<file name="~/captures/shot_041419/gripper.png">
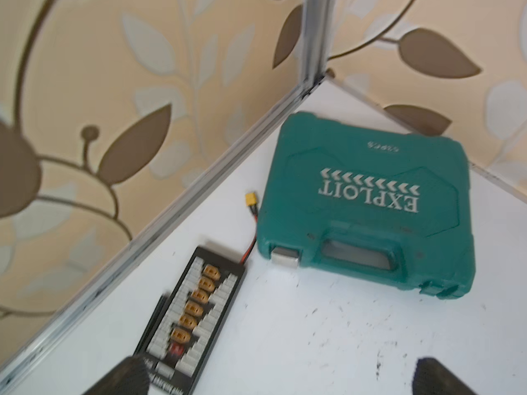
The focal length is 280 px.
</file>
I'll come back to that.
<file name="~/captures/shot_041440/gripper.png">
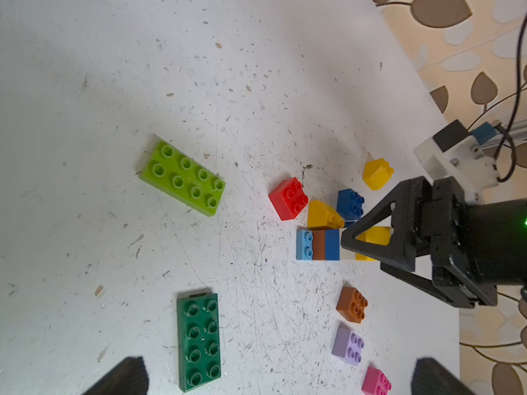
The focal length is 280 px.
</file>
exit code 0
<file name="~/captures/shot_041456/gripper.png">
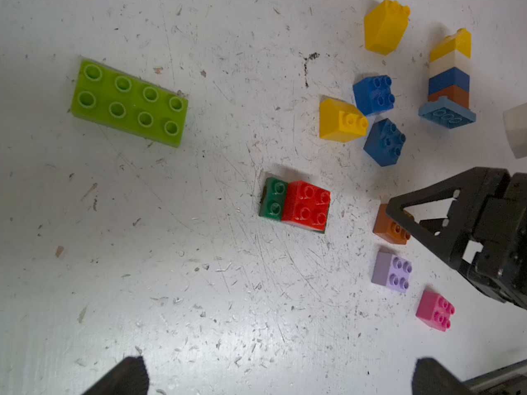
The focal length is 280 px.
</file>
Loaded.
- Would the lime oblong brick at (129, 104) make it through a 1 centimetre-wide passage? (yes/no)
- No.
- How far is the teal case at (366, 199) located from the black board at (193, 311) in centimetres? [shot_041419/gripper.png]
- 23.0 centimetres.
